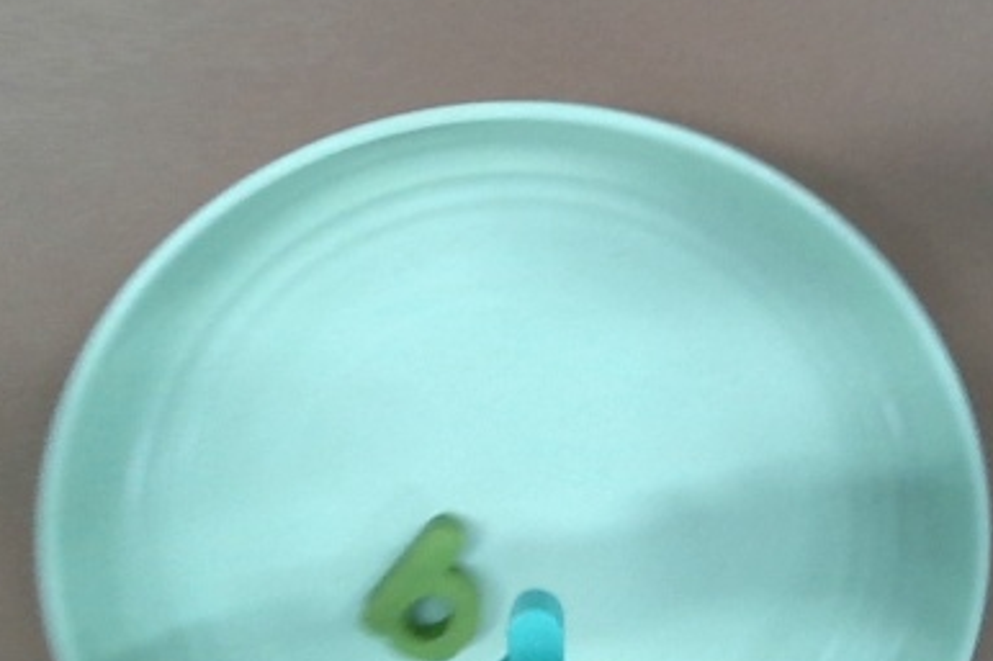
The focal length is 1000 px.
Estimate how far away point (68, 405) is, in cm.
19.6
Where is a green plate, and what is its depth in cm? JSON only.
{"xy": [572, 330], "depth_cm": 21.6}
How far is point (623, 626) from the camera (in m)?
0.23
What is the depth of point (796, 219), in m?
0.19
